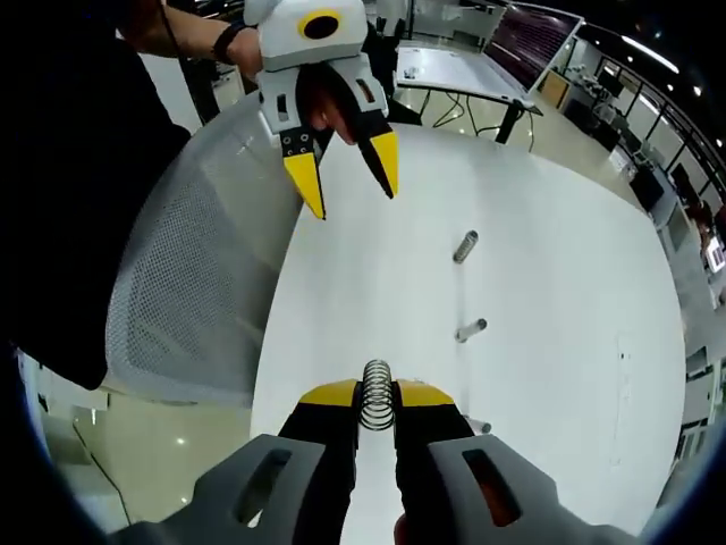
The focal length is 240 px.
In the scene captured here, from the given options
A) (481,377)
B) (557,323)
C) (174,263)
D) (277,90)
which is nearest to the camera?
(277,90)

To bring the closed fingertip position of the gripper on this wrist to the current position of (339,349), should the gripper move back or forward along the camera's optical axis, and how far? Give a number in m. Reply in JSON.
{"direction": "forward", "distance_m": 0.129}

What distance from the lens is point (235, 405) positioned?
20.8 cm

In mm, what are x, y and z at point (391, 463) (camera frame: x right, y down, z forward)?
(21, 198, 199)

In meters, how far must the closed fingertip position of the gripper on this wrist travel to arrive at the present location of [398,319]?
0.148

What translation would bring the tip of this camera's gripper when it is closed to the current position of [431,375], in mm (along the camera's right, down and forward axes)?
(61, 45, 118)

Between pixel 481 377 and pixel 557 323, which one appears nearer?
pixel 481 377

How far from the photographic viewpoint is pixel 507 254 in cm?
31.1

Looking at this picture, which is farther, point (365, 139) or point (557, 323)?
point (557, 323)

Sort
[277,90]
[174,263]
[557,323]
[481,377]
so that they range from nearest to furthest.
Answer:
[277,90] < [174,263] < [481,377] < [557,323]

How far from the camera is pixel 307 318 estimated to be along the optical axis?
269mm

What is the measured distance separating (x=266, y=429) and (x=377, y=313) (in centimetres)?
18.9

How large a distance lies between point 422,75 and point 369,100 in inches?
12.04

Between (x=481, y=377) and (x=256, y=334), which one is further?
(x=256, y=334)

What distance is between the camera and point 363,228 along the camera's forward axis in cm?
32.4

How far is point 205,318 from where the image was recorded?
0.743 feet

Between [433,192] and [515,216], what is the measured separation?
0.486ft

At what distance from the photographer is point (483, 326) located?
208 mm

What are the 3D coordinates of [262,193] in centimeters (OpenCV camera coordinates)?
(-16.6, -12.7, 32.3)

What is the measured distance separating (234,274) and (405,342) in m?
0.238

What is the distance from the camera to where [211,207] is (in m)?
0.249

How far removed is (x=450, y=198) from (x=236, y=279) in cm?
34.1

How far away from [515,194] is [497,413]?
36.6 centimetres

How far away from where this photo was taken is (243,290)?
0.982 ft

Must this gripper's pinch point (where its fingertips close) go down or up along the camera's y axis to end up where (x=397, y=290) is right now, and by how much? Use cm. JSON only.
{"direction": "up", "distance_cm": 4.7}

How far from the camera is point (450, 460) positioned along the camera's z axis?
0.047 metres

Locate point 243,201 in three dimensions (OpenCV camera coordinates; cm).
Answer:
(-18.4, -10.9, 29.7)
